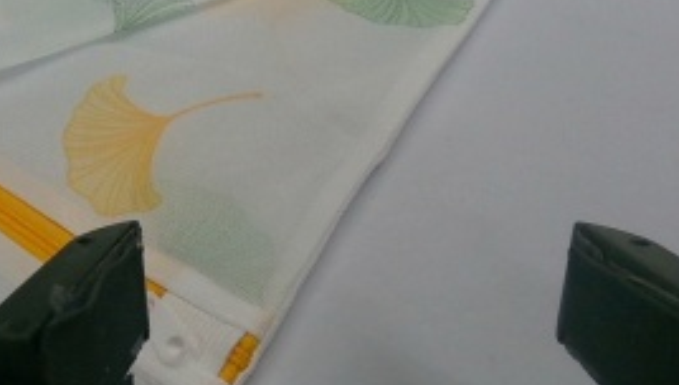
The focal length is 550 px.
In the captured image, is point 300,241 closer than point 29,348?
No

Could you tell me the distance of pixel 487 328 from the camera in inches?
5.58

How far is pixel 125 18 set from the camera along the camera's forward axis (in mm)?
208

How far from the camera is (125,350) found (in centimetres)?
8.4

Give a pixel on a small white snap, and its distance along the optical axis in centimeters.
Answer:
[173, 345], 13.2 centimeters

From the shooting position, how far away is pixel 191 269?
0.145 meters

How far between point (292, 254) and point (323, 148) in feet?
0.126

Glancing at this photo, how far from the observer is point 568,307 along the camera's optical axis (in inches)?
3.62

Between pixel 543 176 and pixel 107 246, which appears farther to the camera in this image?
pixel 543 176

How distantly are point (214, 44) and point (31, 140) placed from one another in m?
0.070

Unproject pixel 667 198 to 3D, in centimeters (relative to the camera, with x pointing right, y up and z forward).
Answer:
(9.6, -0.2, 16.7)

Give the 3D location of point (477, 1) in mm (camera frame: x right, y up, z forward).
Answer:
(52, 72, 216)

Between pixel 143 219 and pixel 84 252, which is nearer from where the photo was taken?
pixel 84 252

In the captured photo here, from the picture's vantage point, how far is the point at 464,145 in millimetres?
175

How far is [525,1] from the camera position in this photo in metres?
0.217

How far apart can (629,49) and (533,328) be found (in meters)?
0.117

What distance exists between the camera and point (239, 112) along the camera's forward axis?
0.178 meters

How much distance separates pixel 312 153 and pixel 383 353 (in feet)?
0.214
